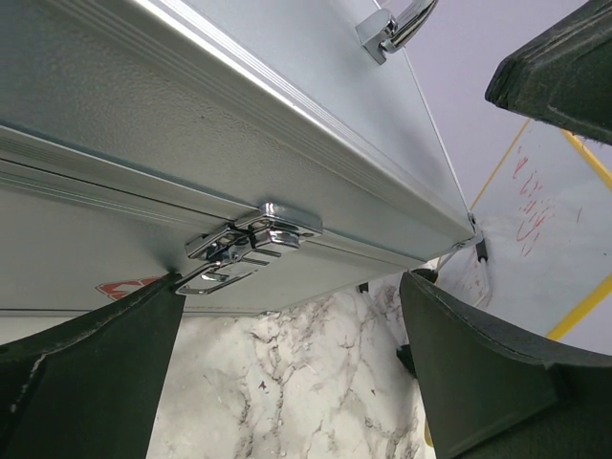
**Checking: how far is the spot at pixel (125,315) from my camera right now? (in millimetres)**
101 millimetres

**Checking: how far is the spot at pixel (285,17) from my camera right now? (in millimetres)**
114 millimetres

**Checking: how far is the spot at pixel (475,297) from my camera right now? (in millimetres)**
405 millimetres

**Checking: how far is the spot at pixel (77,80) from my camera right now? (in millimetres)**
68 millimetres

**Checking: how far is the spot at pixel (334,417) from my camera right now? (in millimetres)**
304 millimetres

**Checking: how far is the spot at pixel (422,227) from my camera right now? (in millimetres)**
159 millimetres

